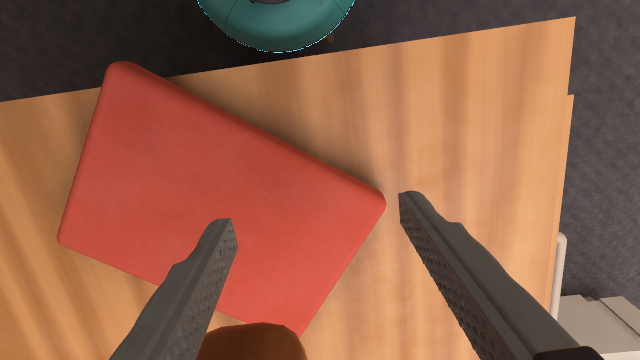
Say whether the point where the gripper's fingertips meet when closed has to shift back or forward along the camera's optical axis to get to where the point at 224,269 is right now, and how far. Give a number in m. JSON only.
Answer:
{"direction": "back", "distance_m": 0.024}

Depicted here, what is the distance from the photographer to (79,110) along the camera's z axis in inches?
10.26

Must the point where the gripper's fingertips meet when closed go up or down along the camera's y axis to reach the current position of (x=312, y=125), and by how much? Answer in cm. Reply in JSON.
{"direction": "up", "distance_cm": 6.2}

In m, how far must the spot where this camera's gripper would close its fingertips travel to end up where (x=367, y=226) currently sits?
0.102

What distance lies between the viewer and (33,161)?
0.903ft

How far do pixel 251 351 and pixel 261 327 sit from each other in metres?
0.016

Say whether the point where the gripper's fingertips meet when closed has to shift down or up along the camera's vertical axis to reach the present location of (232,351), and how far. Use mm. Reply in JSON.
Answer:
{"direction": "down", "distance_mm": 51}

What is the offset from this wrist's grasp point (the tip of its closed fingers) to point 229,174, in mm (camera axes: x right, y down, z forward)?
(-64, -24, 80)

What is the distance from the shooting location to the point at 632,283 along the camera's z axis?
1.339m

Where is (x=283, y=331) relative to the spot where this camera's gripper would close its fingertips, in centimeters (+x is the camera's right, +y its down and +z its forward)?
(-1.5, 4.9, -1.3)

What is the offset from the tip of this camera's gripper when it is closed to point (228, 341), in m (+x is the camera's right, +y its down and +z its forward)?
(-0.038, 0.050, -0.020)

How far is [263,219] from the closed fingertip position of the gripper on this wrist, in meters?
0.102

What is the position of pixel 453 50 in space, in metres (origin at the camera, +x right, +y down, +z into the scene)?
(0.095, -0.092, 0.242)

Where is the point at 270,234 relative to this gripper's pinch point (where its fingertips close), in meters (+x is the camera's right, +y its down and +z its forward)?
(-0.037, 0.022, 0.097)

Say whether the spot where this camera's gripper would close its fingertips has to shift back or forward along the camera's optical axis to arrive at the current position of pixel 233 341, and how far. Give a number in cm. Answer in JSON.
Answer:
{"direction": "back", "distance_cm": 2.1}

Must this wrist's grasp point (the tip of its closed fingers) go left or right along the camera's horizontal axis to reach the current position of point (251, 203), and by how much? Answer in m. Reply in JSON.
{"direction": "left", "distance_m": 0.050}

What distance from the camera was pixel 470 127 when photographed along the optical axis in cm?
26.1

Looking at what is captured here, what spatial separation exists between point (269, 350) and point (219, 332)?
0.029m

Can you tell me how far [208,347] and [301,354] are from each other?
4.0 centimetres

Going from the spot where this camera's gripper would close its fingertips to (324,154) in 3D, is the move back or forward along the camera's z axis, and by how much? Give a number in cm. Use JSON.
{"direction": "forward", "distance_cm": 10.3}
